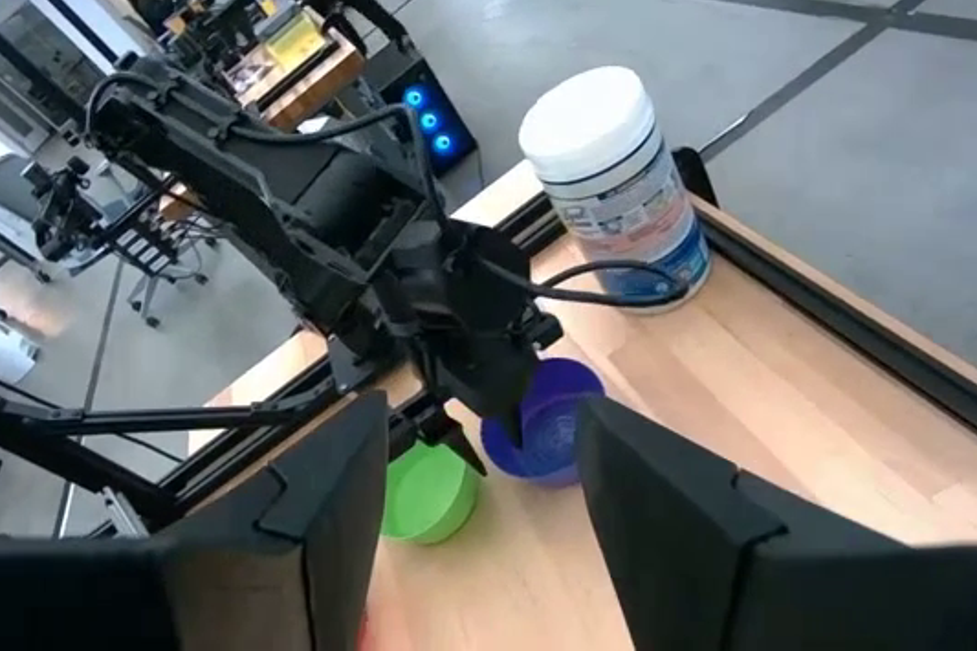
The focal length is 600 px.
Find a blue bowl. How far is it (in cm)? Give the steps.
Location: (567, 382)
Opposite edges: (522, 478), (556, 358)
Apparent size = √((556 - 522)² + (478 - 358)²) = 125 px
True size ≈ 11.5 cm
Depth = focal length × true size / apparent size = 600 × 11.5 / 125 = 55.2 cm
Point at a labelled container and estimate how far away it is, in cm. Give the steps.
Location: (591, 136)
Opposite edges: (564, 224), (674, 164)
Apparent size = √((674 - 564)² + (224 - 164)²) = 125 px
True size ≈ 9.7 cm
Depth = focal length × true size / apparent size = 600 × 9.7 / 125 = 46.6 cm
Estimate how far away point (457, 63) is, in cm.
346.8
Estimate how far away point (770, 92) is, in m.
1.950
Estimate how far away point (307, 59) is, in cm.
190.2
